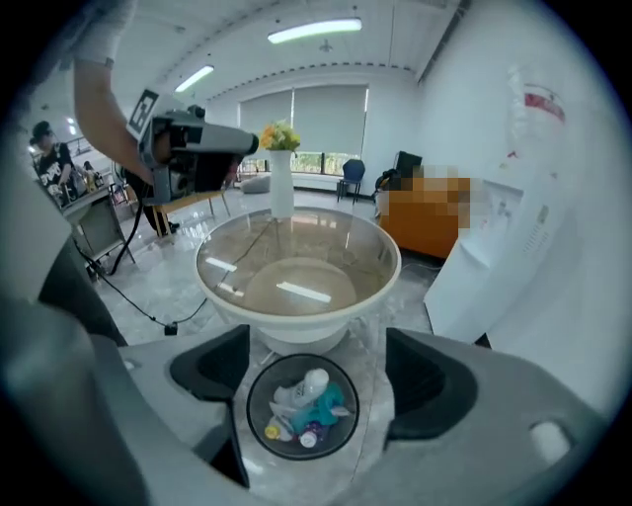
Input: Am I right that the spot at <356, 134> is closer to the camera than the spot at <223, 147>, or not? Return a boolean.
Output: False
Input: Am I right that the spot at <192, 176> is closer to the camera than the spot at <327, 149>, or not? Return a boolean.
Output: True
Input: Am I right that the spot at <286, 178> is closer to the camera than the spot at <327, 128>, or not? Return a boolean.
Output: True
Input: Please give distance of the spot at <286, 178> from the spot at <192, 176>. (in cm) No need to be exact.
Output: I'd say 37 centimetres.
